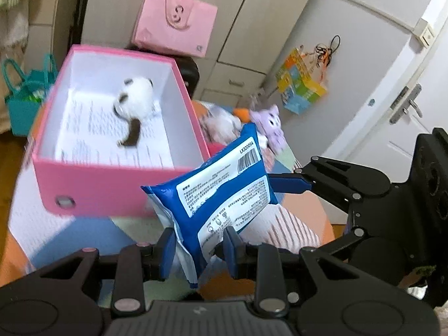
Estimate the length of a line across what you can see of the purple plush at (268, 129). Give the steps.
Actual size ≈ 10.3 cm
Edge pixels: (263, 109), (275, 154)
Apparent size = √((275 − 263)² + (154 − 109)²) = 47 px
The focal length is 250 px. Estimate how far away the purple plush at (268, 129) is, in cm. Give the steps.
Distance = focal length × actual size ÷ apparent size = 250 × 10.3 ÷ 47 = 54.8 cm
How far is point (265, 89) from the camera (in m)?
1.401
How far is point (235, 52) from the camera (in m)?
1.192
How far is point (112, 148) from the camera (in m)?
0.394
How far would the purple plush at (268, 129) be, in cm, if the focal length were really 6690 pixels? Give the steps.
Distance = focal length × actual size ÷ apparent size = 6690 × 10.3 ÷ 47 = 1466.1 cm
